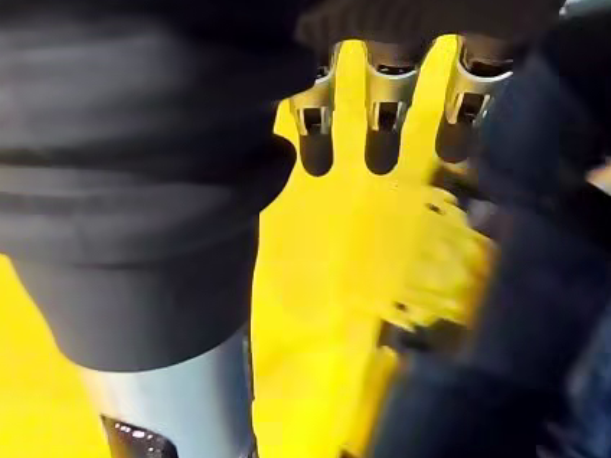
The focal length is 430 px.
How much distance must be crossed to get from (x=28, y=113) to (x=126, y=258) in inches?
0.70

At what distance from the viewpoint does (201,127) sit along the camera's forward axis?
4.8 centimetres

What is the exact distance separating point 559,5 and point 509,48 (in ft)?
0.079

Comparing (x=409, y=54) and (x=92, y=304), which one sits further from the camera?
(x=409, y=54)

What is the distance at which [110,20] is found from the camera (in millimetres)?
41

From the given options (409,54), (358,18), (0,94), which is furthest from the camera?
(409,54)

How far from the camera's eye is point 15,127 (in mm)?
45

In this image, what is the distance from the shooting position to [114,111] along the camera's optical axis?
44mm

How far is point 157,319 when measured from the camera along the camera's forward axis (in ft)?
0.189

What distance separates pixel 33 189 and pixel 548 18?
0.268 feet

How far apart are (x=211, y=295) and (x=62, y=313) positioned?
0.019m

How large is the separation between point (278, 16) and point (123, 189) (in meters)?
0.027

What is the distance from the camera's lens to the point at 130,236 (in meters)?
0.051

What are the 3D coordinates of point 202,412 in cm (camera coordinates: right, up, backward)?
(-1.6, -2.8, -6.6)

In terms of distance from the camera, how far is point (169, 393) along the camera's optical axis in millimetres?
63

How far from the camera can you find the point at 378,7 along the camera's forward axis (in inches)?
2.62

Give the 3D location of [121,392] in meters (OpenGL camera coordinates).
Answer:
(-0.026, -0.023, -0.062)

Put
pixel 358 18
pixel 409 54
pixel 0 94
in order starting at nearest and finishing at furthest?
1. pixel 0 94
2. pixel 358 18
3. pixel 409 54

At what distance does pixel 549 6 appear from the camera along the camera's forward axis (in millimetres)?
71

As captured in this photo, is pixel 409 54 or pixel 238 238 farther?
pixel 409 54

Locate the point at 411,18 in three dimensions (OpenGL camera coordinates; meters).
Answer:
(0.017, 0.034, -0.071)

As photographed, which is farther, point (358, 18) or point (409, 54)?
point (409, 54)

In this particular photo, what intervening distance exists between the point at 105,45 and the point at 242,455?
66 mm
